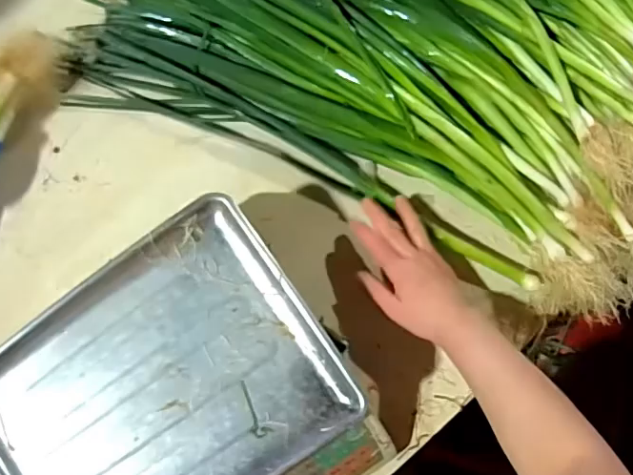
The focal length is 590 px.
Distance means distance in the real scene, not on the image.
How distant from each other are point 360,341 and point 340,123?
242 mm

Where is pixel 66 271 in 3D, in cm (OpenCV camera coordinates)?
(-28.9, 3.2, 64.0)

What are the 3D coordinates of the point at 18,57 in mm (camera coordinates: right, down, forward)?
(-334, -221, 597)

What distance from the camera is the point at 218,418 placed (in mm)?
502

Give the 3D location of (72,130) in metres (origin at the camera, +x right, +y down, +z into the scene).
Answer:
(-0.299, -0.142, 0.684)

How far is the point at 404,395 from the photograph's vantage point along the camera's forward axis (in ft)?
2.051

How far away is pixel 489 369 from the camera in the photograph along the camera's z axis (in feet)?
1.641

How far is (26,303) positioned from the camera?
2.080ft

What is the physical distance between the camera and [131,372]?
507 mm

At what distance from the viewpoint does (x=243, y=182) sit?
667 millimetres

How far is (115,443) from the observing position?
1.607 ft

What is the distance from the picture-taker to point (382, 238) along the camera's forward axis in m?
0.619

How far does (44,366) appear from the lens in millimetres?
495
